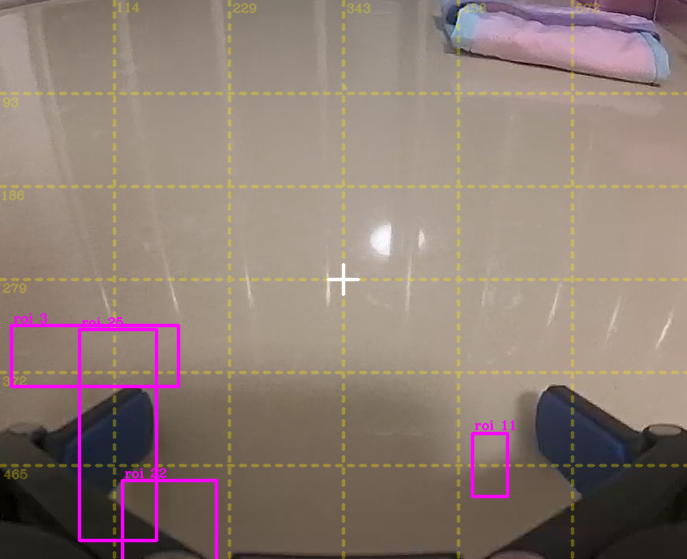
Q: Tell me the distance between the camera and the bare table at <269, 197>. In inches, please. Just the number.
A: 10.4
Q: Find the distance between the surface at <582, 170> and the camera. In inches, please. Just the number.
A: 11.1
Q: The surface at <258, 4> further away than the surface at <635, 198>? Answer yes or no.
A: yes
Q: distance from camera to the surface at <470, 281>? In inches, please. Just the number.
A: 8.5
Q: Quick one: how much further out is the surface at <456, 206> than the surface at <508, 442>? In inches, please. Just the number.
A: 3.7
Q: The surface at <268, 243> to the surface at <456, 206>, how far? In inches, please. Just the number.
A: 3.3
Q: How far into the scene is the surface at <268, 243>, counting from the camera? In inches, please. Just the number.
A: 9.3
